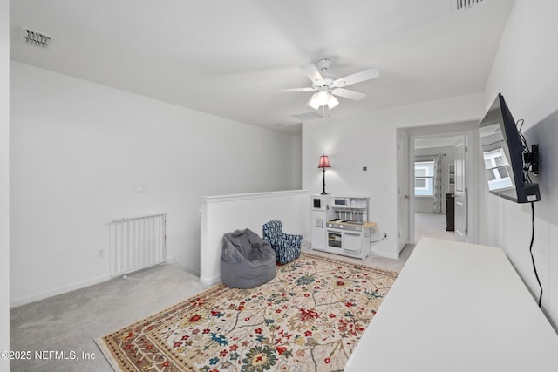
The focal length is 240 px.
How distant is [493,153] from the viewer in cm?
130

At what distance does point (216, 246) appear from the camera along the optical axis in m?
3.06

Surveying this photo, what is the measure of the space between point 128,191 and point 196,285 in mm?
1602

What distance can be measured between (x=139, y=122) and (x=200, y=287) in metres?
2.43

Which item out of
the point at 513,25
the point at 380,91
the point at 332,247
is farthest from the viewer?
the point at 332,247

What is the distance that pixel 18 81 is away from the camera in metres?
2.48

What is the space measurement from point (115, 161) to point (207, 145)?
1519 mm

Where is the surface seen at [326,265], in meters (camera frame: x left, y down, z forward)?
(-0.71, 1.18, 3.55)

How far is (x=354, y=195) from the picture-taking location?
169 inches

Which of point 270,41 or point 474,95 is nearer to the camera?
point 270,41

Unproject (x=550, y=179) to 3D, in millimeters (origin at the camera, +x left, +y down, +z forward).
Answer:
(-1122, -29, 988)

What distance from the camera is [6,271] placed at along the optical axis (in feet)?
3.72

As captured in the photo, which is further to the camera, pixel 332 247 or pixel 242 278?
pixel 332 247

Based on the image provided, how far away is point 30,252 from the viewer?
8.34 feet

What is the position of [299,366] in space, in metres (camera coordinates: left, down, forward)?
(-0.14, 1.26, 1.66)

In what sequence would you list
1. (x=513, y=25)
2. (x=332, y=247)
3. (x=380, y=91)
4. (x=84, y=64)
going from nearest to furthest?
1. (x=513, y=25)
2. (x=84, y=64)
3. (x=380, y=91)
4. (x=332, y=247)

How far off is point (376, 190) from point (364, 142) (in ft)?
2.83

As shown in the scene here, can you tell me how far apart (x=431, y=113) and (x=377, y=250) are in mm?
2331

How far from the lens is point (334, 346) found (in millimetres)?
1856

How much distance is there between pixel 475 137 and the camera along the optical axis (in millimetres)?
3936

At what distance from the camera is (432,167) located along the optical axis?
8.61 meters

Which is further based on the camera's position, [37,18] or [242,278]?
[242,278]

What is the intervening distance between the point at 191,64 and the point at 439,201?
9027 millimetres
